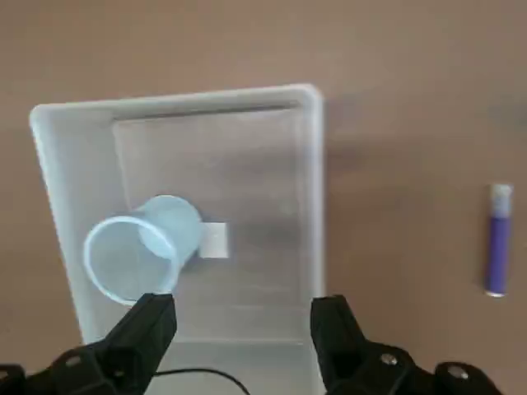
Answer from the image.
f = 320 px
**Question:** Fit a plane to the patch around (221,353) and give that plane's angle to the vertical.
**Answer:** 14°

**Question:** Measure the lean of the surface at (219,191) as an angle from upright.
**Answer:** 90°

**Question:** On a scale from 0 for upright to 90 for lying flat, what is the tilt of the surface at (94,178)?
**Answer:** 5°

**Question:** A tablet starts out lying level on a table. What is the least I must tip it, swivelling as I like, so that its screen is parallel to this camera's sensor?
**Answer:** 15°

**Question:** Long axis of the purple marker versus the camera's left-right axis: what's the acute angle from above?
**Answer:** 84°

